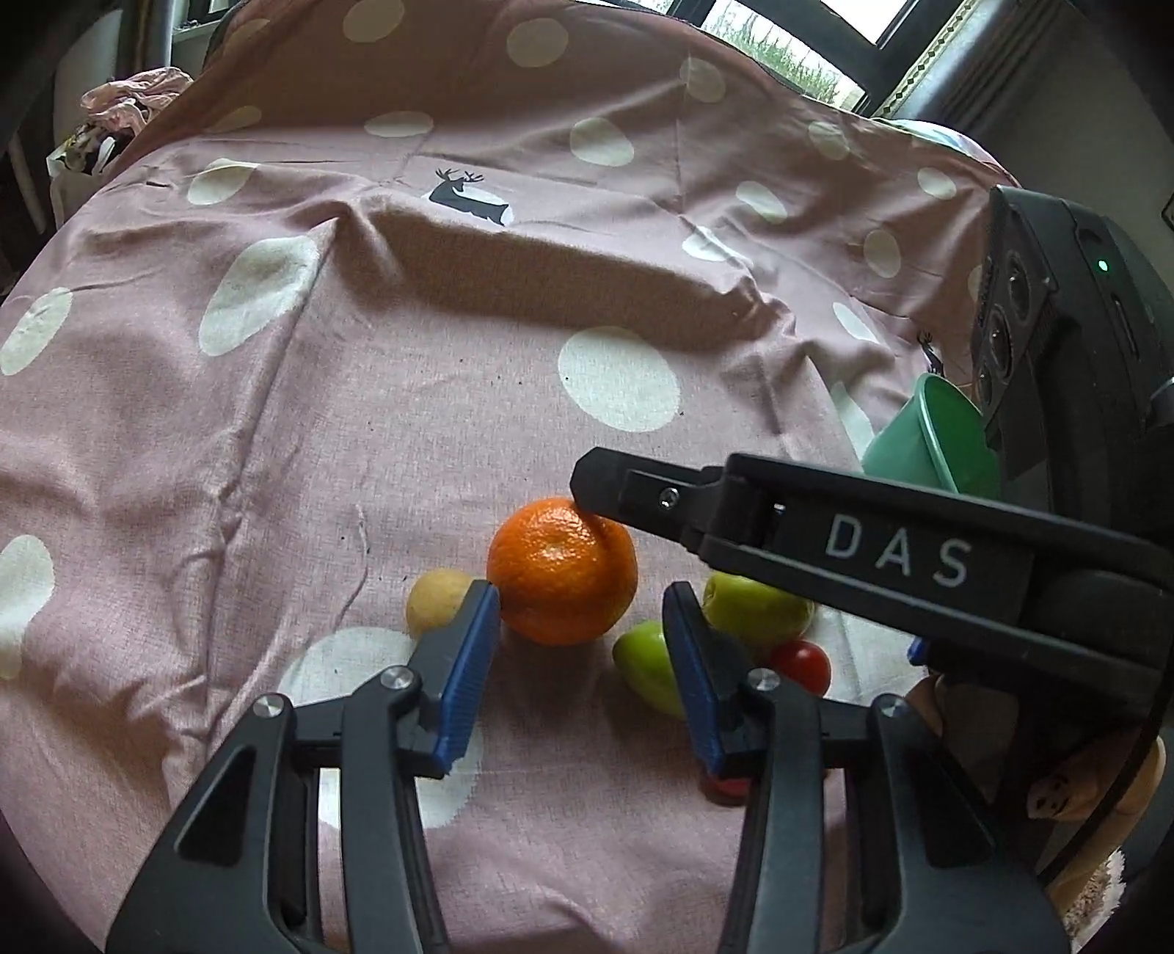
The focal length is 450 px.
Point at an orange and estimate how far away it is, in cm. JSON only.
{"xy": [560, 568], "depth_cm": 11.9}
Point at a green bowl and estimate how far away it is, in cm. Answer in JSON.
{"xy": [935, 445], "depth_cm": 16.5}
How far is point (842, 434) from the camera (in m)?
0.218
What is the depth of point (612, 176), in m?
0.337
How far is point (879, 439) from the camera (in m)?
0.231
